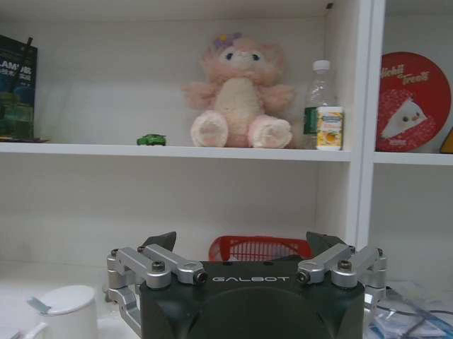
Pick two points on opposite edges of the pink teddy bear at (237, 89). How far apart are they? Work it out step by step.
Real size: about 24.0 cm
Edges: (183, 89), (294, 91)
Size in the image = sqrt((294 - 183)^2 + (91 - 89)^2) = 111 px
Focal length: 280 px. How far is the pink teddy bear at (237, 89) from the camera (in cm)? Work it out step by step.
Depth = focal length * real size / size in the image = 280 * 24.0 / 111 = 60.5 cm
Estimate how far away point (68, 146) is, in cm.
50.9
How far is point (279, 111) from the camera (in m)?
0.610
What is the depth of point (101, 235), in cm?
77.9
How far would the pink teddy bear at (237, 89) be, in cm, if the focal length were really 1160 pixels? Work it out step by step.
Depth = focal length * real size / size in the image = 1160 * 24.0 / 111 = 250.8 cm
